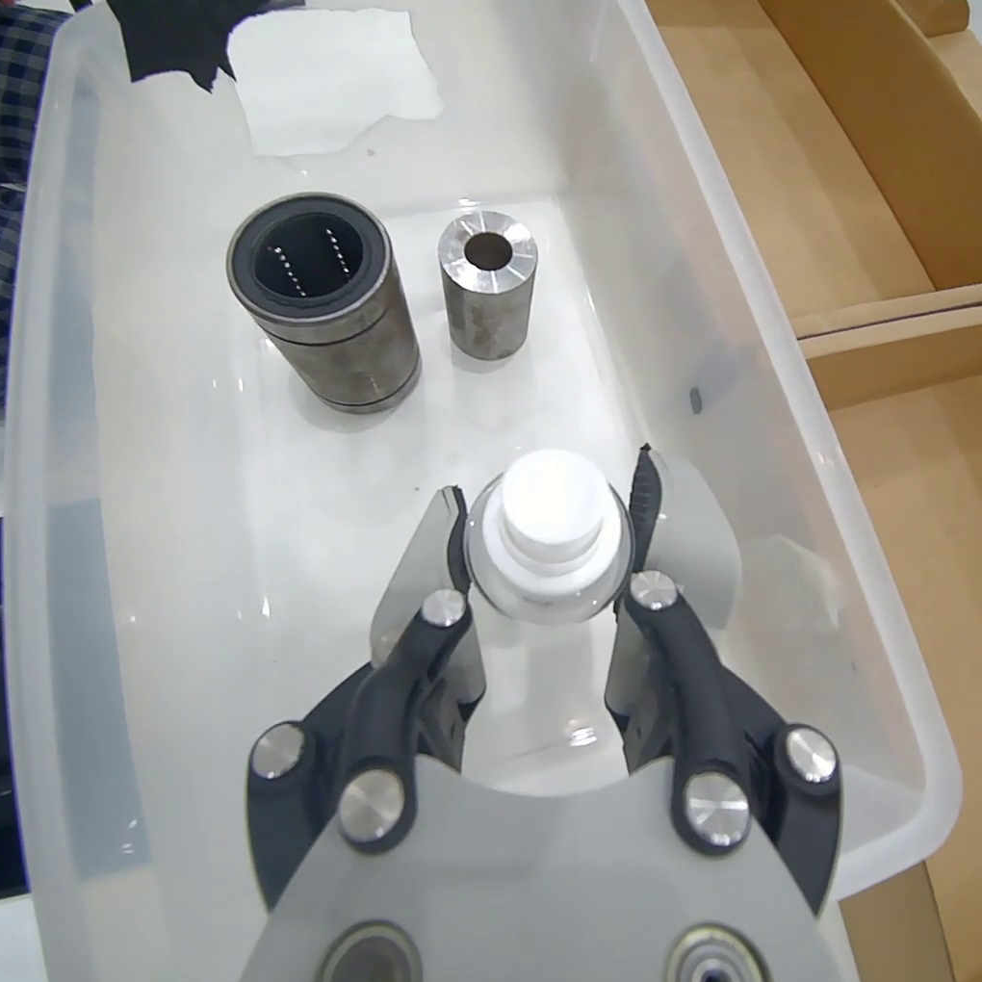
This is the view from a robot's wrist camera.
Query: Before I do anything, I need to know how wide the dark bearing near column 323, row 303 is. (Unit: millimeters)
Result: I'd say 49 mm.
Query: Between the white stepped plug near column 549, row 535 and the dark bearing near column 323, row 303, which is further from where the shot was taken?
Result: The dark bearing lies farther out.
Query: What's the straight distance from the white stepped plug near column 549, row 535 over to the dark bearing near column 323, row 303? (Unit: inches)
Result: I'd say 4.4 in.
